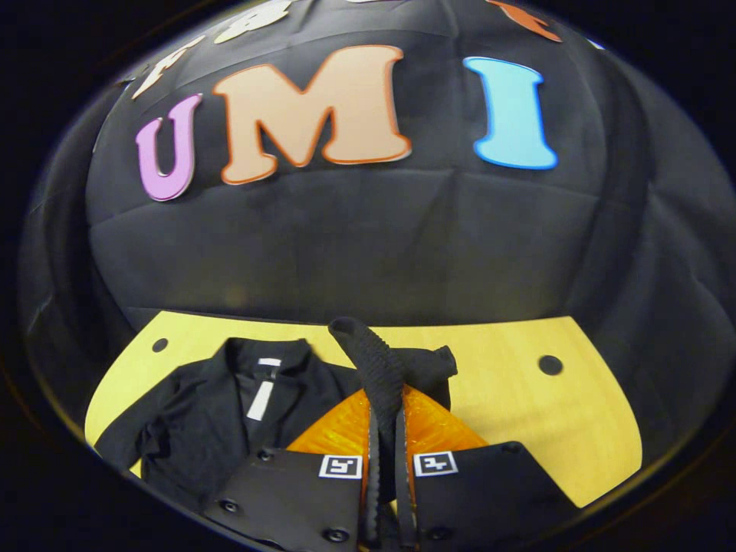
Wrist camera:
Quick one: depth of the spot at pixel (394, 243)?
Options: 0.454 m | 0.263 m
0.454 m
Quick one: depth of the jacket located at (201, 414)?
Options: 1.966 m | 0.995 m | 0.255 m | 0.504 m
0.255 m
Quick one: depth of the spot at pixel (468, 165)?
Options: 0.377 m | 0.092 m | 0.186 m | 0.045 m
0.377 m
Quick one: depth of the spot at pixel (242, 158)?
Options: 0.649 m | 0.391 m
0.391 m
Quick one: depth of the spot at pixel (282, 418)?
Options: 0.119 m | 0.258 m | 0.055 m | 0.025 m
0.258 m
Quick one: depth of the spot at pixel (421, 264)?
Options: 0.467 m | 0.916 m
0.467 m
Taking depth into account, what's the distance between the jacket located at (201, 414) and the spot at pixel (468, 165)?
Options: 0.623 m | 0.252 m | 0.396 m
0.623 m
Find out if the spot at pixel (271, 382) is farther than 0.2 m from the camera
Options: No | Yes
Yes
